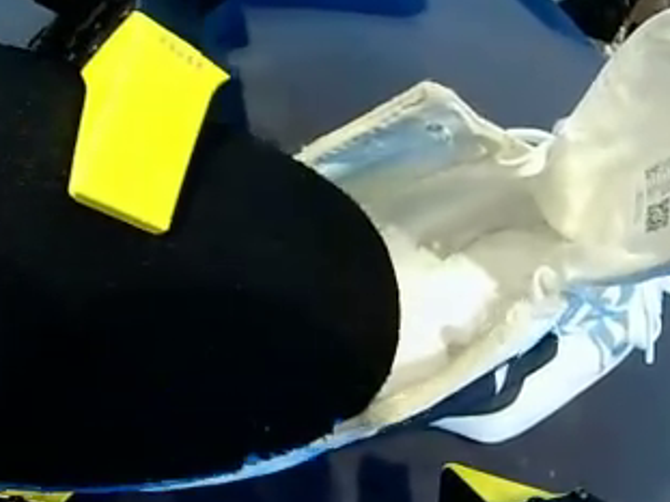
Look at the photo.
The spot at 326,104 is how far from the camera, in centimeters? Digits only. 27.0
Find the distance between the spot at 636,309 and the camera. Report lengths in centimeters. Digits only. 15.2
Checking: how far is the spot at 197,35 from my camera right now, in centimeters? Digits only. 8.8
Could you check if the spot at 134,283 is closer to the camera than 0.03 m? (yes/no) no
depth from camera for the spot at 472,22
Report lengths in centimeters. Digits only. 35.7
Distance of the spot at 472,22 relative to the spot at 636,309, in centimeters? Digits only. 30.3
